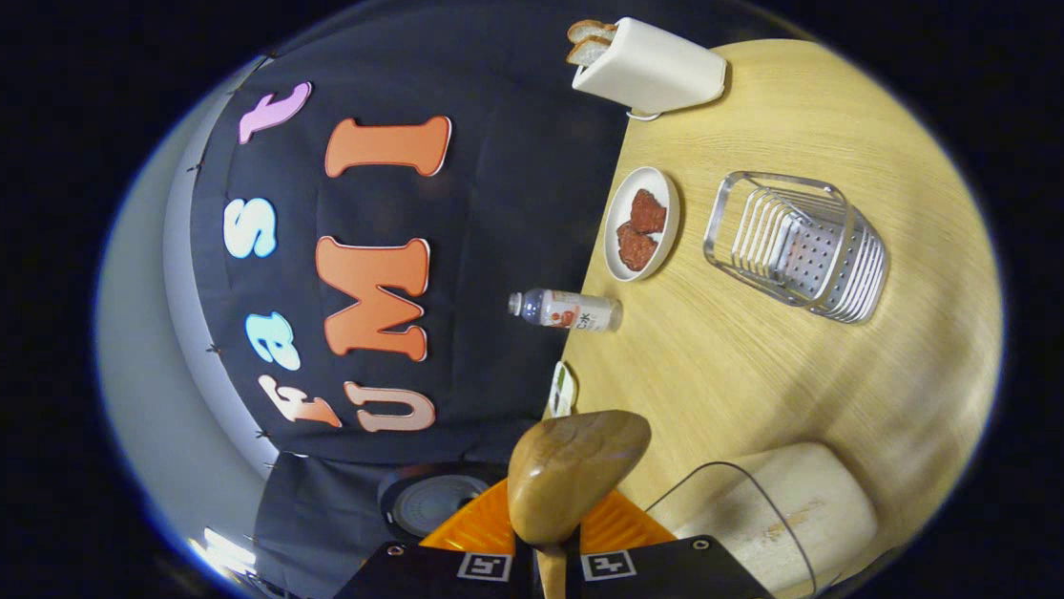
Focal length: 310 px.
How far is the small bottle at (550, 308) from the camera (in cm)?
50.5
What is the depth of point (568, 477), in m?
0.073
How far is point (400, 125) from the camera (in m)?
0.448
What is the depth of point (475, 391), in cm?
88.0
